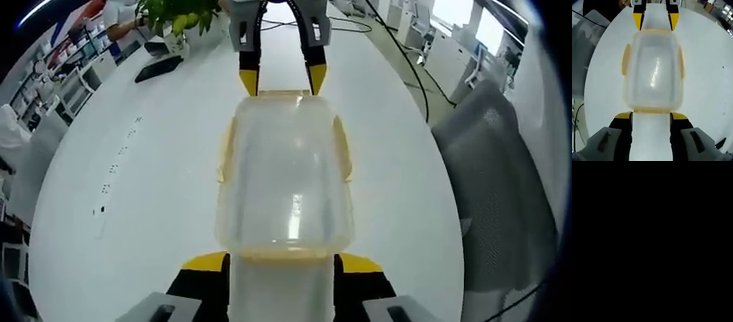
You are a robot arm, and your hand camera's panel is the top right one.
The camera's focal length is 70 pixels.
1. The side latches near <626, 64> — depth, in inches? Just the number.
7.8
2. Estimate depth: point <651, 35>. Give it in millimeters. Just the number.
216
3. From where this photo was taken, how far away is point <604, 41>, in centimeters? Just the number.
22.1
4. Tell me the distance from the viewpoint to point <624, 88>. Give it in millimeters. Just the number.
188
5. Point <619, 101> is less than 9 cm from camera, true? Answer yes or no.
no
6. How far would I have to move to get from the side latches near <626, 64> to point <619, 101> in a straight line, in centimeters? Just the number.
11.1
